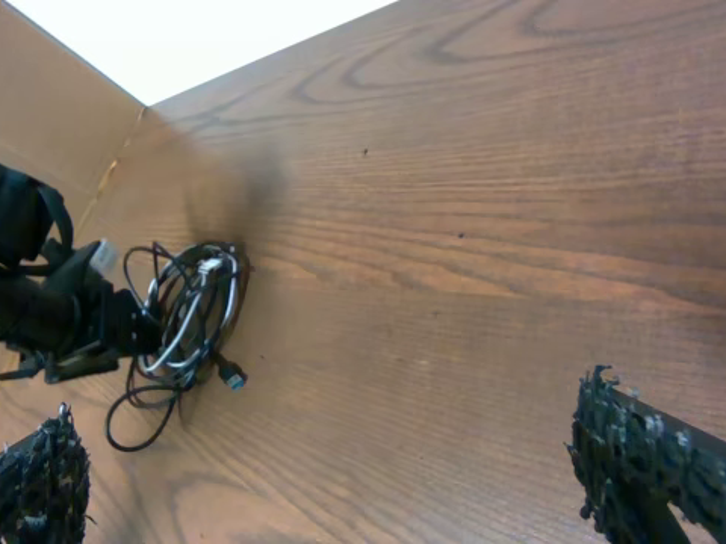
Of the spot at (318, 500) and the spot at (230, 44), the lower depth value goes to the spot at (318, 500).
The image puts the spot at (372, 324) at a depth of 0.375 m.
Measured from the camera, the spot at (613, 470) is 0.081 m away.
